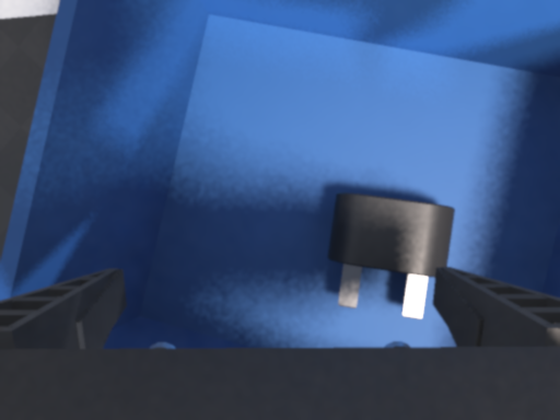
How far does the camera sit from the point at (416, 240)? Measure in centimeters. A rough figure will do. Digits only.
15
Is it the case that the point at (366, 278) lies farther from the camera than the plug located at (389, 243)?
Yes
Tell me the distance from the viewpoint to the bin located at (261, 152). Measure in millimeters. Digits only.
176
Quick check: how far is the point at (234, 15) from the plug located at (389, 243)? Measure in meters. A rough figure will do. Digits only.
0.10
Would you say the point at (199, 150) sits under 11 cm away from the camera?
No
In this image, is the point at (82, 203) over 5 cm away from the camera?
Yes
